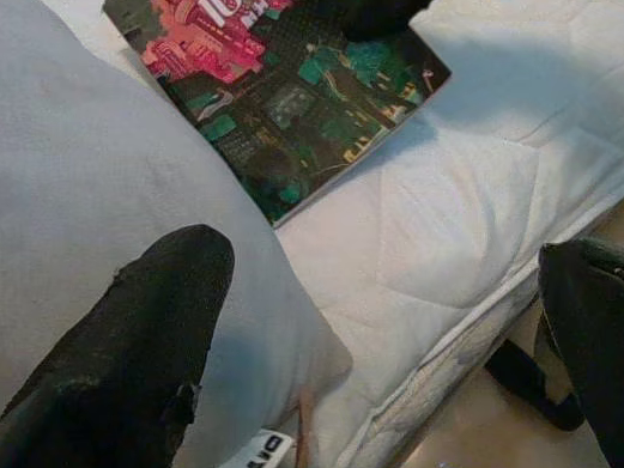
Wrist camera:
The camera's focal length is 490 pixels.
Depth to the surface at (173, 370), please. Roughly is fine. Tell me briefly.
The camera is 8 cm from the surface at (173, 370).
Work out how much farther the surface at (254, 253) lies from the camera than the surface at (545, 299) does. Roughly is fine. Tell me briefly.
Around 9 cm deeper.
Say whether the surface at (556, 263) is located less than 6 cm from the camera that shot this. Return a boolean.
false
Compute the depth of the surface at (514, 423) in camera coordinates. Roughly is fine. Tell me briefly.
Its depth is about 81 cm.
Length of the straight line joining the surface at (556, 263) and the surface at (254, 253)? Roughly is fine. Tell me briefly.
Best guess: 12 cm.
